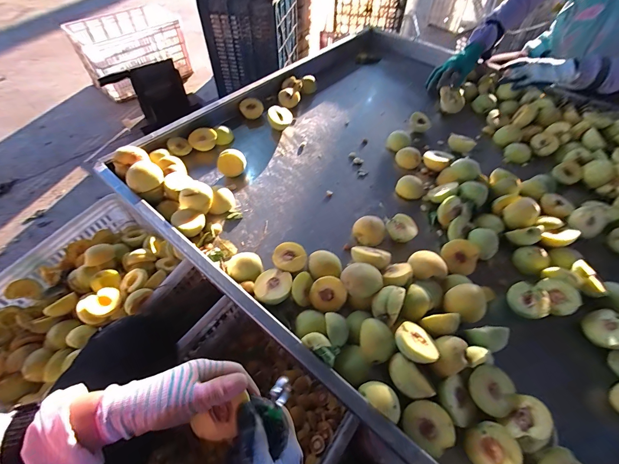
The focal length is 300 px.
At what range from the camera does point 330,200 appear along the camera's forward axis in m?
0.663

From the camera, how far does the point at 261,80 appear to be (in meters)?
0.876

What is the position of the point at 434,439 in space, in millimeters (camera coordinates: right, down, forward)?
(158, 263, 374)

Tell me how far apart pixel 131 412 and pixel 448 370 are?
0.389 metres

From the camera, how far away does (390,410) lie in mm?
372

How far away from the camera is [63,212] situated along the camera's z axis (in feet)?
3.855

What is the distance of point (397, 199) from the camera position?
2.223 feet

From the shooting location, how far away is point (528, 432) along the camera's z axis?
37.6 cm

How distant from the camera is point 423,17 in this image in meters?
2.198

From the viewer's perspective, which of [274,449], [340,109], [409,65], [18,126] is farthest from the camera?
[18,126]

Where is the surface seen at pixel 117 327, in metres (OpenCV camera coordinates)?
(-0.342, 0.171, 0.527)

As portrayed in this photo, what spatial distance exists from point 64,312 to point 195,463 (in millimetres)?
439

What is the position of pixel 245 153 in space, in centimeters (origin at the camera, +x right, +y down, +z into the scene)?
(-16.4, -20.4, 76.3)

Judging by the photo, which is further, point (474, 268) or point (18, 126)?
point (18, 126)

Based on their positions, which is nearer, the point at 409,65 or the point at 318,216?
the point at 318,216

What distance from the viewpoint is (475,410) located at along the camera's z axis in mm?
404

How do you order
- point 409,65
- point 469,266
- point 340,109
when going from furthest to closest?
point 409,65 → point 340,109 → point 469,266

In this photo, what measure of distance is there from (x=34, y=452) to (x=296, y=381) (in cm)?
48.6

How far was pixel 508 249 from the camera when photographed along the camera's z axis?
596mm

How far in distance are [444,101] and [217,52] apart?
3.111ft

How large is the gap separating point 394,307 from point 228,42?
126.9 centimetres

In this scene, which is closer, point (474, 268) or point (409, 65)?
point (474, 268)

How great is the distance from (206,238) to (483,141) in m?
0.771
